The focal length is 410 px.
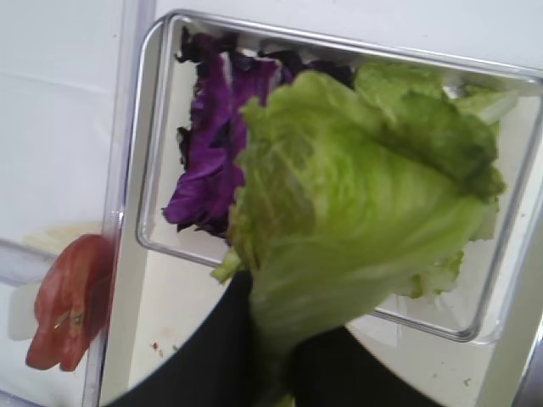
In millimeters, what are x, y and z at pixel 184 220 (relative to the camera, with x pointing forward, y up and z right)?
(254, -18, -55)

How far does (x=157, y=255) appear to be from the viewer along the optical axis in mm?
295

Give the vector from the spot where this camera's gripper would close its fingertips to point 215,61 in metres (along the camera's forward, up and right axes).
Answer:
(0.108, 0.104, -0.031)

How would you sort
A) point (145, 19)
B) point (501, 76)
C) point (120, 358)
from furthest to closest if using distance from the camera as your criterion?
1. point (120, 358)
2. point (145, 19)
3. point (501, 76)

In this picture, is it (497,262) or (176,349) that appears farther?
(176,349)

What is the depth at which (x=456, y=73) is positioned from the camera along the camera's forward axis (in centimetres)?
20.2

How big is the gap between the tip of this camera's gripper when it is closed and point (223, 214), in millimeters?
137

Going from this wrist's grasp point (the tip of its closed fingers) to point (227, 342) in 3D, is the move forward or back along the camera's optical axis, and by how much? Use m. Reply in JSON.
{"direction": "back", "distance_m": 0.039}

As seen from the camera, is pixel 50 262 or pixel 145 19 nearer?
pixel 145 19

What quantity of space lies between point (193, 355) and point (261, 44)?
7.96 inches

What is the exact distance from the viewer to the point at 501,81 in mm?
200

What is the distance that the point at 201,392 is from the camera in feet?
0.211

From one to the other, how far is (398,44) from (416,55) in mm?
43

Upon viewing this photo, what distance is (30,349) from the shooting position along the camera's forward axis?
265 mm

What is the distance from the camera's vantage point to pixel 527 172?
237 mm

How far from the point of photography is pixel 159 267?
11.68 inches

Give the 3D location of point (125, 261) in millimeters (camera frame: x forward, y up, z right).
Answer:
(286, -49, -102)

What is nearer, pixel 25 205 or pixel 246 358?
pixel 246 358

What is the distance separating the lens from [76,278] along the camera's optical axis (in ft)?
0.845

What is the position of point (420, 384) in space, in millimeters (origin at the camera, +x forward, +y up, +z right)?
(269, -125, 94)

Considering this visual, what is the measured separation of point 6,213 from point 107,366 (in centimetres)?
13.9

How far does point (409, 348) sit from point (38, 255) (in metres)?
0.274

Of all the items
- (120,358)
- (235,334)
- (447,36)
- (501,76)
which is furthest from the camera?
(120,358)

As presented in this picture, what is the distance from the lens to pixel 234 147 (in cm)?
23.3

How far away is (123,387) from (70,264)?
0.117 m

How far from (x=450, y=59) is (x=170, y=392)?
0.191m

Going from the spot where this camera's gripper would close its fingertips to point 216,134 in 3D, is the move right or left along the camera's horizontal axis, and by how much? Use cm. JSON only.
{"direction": "left", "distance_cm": 3.3}
